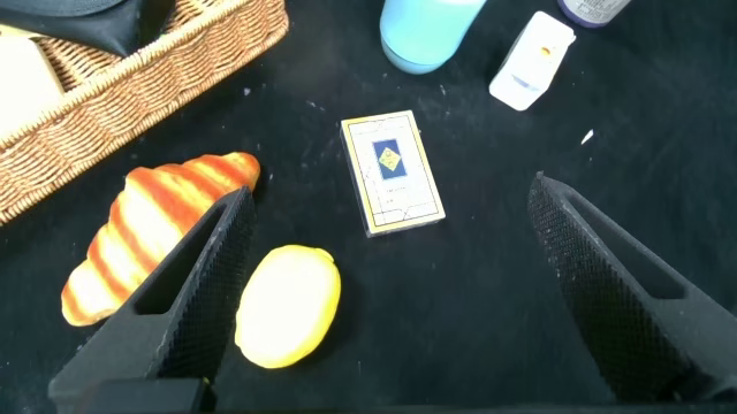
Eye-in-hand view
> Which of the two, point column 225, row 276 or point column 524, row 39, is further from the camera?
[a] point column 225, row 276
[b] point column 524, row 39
[b]
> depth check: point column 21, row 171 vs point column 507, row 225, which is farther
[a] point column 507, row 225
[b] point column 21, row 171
[a]
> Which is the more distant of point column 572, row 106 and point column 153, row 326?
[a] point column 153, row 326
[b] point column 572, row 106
[b]
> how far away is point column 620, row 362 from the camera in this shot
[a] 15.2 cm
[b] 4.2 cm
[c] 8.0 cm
[c]
